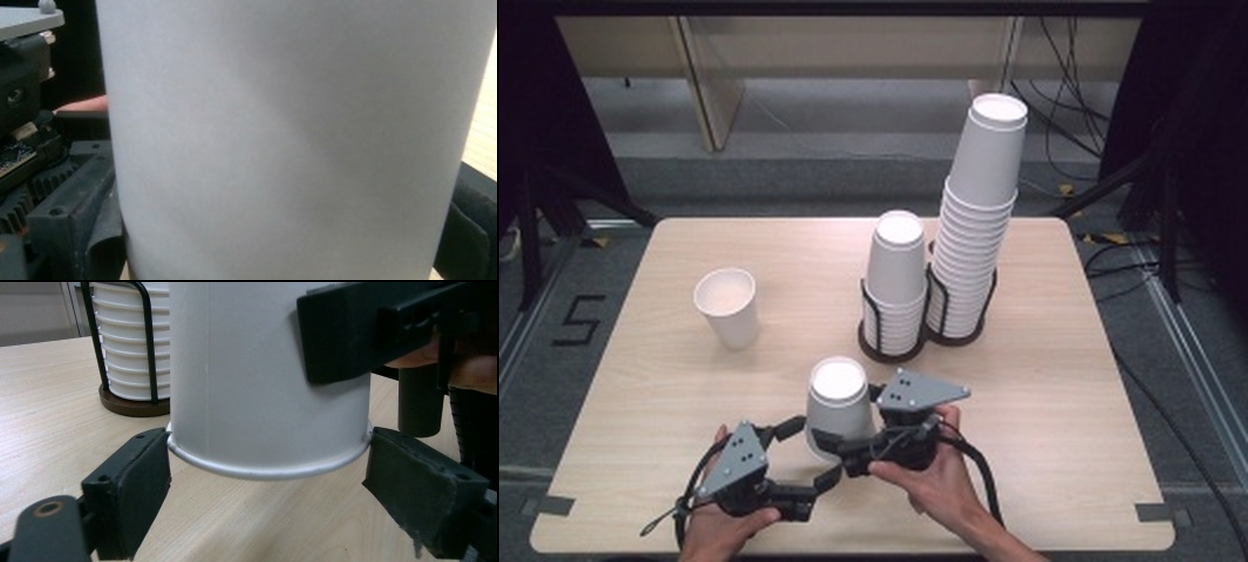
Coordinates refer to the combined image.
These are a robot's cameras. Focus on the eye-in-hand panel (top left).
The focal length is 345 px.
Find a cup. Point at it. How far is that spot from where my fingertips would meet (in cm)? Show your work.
Where the fingertips would meet: at (264, 160), depth ≈ 11.2 cm
Cup: at (298, 141), depth ≈ 4.5 cm
Forward = object depth - fingertip depth = 4.5 - 11.2 = -6.7 cm
Right of the fingertips ≈ -0.1 cm
Down from the fingertips ≈ -0.6 cm
Straight-line distance = sqrt(forward^2 + right^2 + down^2) = sqrt((-6.7)^2 + (-0.1)^2 + (-0.6)^2) = 6.7 cm
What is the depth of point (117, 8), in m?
0.048
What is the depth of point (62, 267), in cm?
6.5
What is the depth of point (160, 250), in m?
0.061
